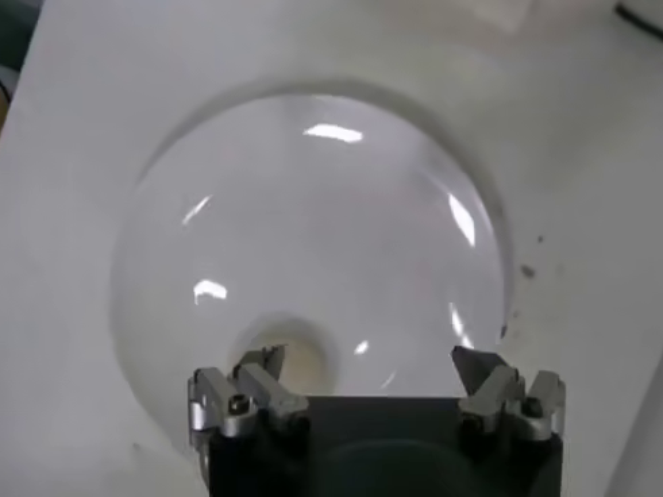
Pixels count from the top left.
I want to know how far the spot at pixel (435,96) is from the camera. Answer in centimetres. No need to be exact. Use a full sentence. Looking through the camera, the spot at pixel (435,96) is about 37 cm away.
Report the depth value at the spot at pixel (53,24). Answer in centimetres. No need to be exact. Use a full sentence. The estimated depth of the spot at pixel (53,24) from the camera is 36 cm.
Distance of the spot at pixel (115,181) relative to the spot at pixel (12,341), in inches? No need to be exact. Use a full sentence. The 3D distance between the spot at pixel (12,341) and the spot at pixel (115,181) comes to 6 in.
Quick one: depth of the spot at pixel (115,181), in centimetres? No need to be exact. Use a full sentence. The camera sees the spot at pixel (115,181) at a depth of 37 cm.
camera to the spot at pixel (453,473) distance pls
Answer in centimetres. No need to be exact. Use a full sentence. The spot at pixel (453,473) appears at a camera distance of 13 cm.
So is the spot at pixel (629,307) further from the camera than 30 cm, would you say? Yes
